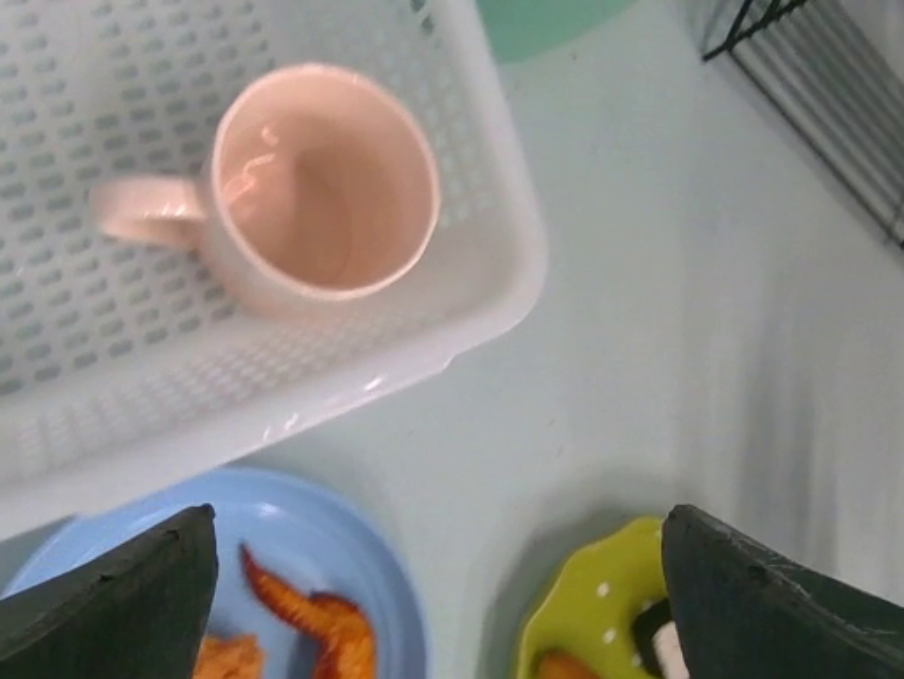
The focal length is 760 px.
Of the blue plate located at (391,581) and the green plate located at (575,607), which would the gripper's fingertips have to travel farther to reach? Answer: green plate
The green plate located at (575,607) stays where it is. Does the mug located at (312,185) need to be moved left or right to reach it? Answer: right
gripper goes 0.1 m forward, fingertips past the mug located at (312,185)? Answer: no
